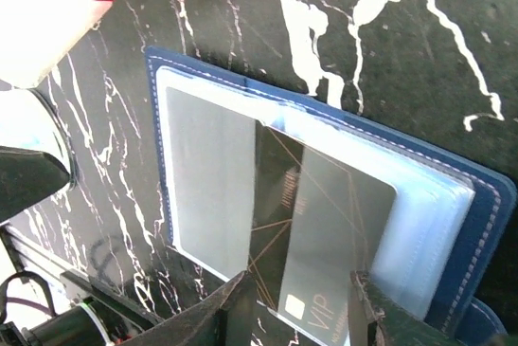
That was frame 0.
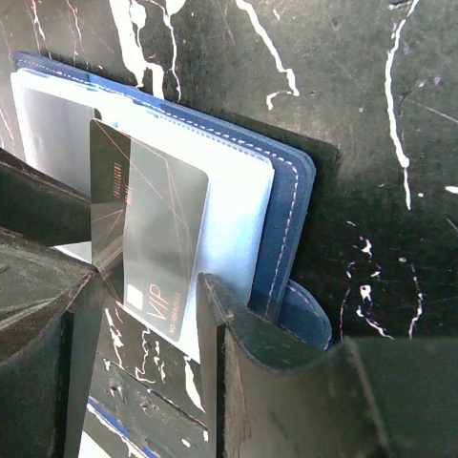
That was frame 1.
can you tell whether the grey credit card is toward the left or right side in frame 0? right
